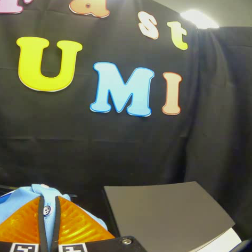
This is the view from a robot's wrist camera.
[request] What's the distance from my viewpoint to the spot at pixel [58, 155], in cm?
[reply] 86.5 cm
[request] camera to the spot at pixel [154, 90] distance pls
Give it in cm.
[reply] 104.6 cm
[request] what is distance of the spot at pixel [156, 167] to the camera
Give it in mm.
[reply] 1215 mm
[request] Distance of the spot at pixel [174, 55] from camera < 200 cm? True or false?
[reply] true
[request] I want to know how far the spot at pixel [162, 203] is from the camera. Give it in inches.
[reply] 17.8 in
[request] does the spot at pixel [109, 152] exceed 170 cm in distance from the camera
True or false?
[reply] false
